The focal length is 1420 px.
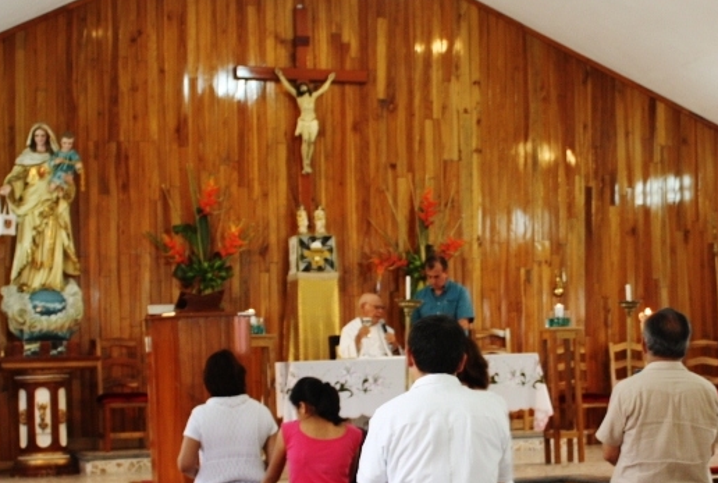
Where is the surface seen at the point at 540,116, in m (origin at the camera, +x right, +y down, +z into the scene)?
(1.71, -1.18, 13.27)

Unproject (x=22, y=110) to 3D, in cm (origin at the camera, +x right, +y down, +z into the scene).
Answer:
(-275, -107, 1191)

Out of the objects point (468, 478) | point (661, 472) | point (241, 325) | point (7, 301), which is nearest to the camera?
point (468, 478)

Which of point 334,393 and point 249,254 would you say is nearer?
point 334,393

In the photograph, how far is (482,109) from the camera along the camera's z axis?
517 inches

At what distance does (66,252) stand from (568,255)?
4.58 meters

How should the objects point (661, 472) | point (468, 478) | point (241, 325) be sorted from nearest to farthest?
point (468, 478) → point (661, 472) → point (241, 325)

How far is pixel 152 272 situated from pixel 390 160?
2.38m

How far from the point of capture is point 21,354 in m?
11.2

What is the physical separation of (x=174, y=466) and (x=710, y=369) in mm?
6585

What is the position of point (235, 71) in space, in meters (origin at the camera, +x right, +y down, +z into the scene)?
(-1.06, -1.47, 12.51)

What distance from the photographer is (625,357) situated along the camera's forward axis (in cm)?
1280

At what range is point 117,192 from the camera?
12.1 meters

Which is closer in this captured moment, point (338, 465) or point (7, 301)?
point (338, 465)

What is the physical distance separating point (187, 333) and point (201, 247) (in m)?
3.80

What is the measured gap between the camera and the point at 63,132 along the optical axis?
12.0 meters

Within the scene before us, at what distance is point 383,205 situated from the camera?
1276 centimetres

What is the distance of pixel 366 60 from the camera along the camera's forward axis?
12.9 metres

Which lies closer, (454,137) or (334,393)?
(334,393)

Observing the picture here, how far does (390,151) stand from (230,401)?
7162mm

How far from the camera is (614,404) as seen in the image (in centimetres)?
444

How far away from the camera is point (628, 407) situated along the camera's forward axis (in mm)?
4401

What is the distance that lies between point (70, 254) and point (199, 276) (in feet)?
3.72
